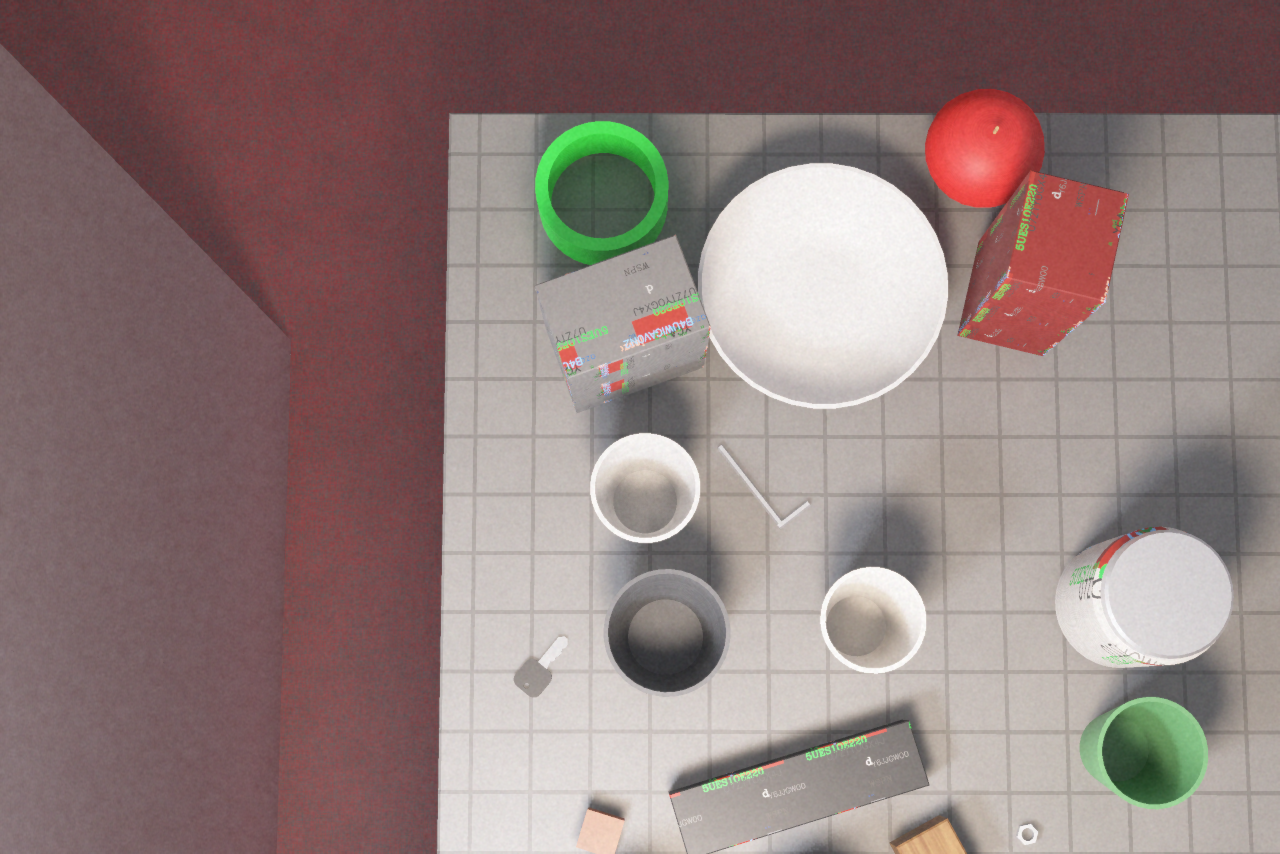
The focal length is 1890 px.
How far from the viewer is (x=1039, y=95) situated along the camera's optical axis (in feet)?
7.733

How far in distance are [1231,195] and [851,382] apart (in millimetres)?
316

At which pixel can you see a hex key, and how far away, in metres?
[758,493], 1.337 metres

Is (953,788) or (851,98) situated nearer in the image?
(953,788)

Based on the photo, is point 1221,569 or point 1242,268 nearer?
point 1221,569

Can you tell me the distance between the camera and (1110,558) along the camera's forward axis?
121.3 cm

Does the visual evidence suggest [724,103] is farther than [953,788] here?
Yes

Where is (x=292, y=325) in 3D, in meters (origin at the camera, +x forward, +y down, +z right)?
(2.317, -0.125, -0.427)

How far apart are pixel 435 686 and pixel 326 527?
233 mm

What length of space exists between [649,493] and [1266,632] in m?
0.445

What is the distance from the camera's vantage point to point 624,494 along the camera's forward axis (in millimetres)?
1337

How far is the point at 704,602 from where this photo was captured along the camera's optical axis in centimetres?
127.6

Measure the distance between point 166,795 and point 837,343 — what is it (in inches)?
30.78

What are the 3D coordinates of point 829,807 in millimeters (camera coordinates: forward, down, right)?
(1272, 257, 128)

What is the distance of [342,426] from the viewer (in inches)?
90.51

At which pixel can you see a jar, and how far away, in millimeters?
(1144,599), 1193 millimeters

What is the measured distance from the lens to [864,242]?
53.48 inches

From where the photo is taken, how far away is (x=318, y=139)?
2351 millimetres

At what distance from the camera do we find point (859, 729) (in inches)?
51.86
